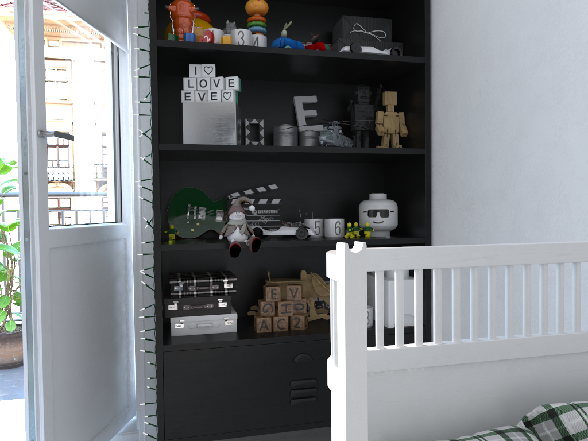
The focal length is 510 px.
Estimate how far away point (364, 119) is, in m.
1.837
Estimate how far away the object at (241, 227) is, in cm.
157.2
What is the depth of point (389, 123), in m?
1.809
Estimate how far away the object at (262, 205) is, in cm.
185.1
